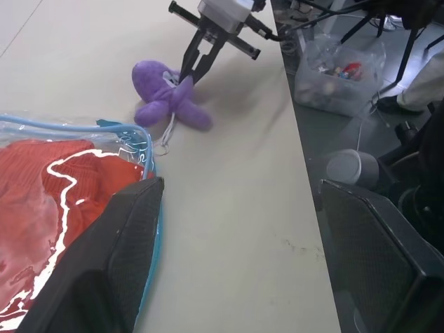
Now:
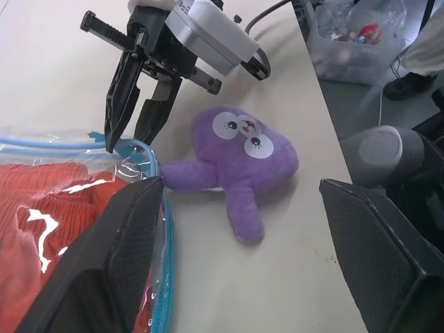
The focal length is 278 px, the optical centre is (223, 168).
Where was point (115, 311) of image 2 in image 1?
on the gripper
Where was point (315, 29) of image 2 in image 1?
[305, 61]
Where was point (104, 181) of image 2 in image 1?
[110, 159]
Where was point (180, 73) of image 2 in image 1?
moved
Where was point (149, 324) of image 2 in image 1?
hidden
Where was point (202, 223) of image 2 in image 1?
[184, 203]
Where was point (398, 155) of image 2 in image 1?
[357, 174]
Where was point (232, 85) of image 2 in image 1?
[221, 98]
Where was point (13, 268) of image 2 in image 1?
[32, 215]
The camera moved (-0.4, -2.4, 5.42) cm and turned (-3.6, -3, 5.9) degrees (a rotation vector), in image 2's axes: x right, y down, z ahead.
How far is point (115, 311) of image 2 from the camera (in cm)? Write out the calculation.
In image 1: it moves with the camera, so can't triangulate
Depth ≈ 6.2 cm
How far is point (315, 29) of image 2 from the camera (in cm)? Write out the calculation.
In image 1: (305, 61)
Lens distortion: small
Corrected for the turn = (305, 61) rotated by (3.6, 3, -5.9) degrees = (311, 29)
Parallax in x = 311 - 315 = -4 px, too small to triangulate
Depth ≈ 107.6 cm
